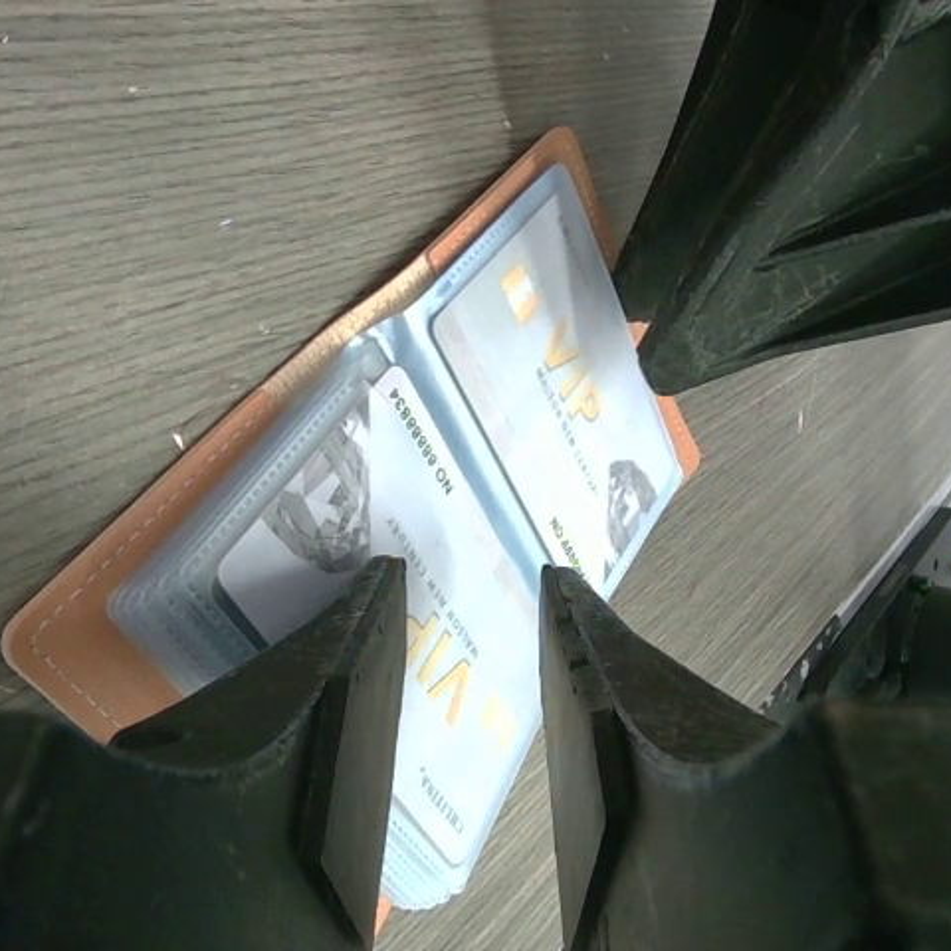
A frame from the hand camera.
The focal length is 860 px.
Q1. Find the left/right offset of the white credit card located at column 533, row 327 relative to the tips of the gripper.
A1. right 1.4 centimetres

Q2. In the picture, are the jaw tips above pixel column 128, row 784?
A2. yes

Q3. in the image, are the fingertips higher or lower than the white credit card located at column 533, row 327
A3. lower

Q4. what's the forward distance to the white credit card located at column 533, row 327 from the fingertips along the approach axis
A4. about 6.3 centimetres

